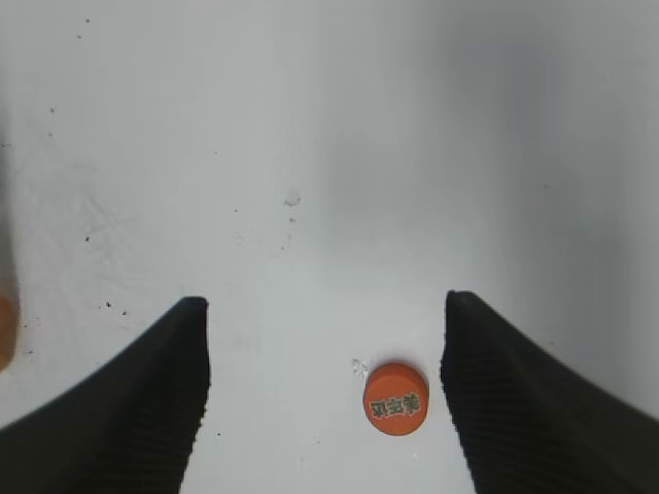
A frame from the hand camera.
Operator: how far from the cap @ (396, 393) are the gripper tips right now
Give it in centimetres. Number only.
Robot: 11.7
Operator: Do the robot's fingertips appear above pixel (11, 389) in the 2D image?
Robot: yes
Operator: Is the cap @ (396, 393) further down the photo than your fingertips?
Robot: yes
